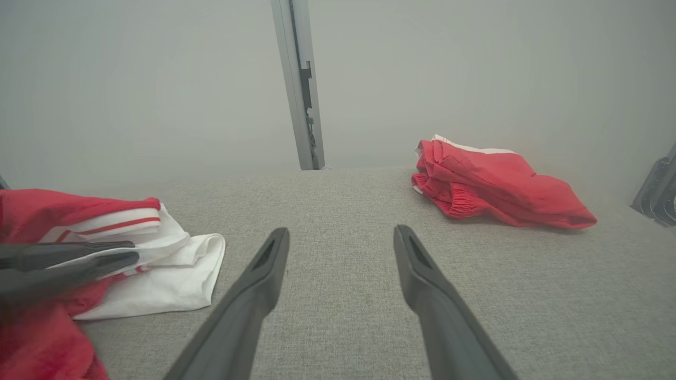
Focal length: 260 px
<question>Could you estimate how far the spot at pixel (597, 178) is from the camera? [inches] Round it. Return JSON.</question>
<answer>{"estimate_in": 28}</answer>
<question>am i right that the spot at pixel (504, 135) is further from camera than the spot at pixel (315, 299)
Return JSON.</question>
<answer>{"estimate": true}</answer>
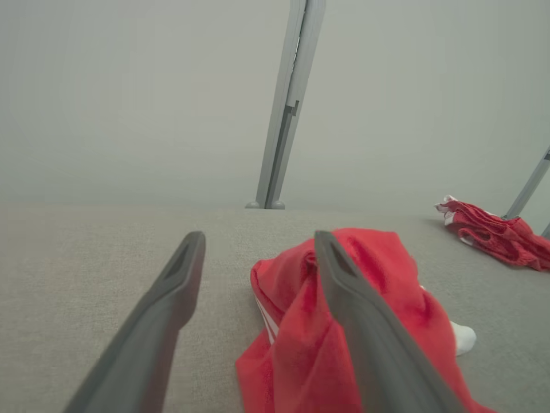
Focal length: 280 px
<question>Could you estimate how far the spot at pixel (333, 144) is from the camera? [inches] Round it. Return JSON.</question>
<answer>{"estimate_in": 29}</answer>
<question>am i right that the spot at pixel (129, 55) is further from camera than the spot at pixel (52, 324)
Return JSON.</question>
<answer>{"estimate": true}</answer>
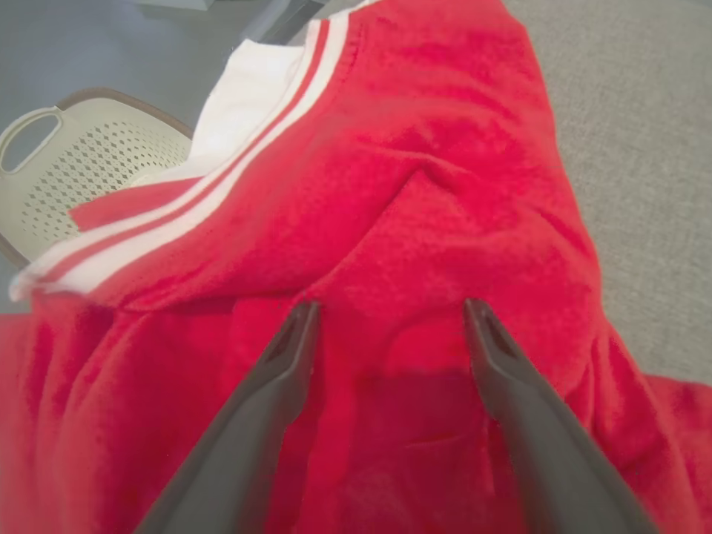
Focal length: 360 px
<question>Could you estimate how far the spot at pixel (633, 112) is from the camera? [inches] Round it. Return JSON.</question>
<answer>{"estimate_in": 5}</answer>
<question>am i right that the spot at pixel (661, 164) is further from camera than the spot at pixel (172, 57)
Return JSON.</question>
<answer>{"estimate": false}</answer>
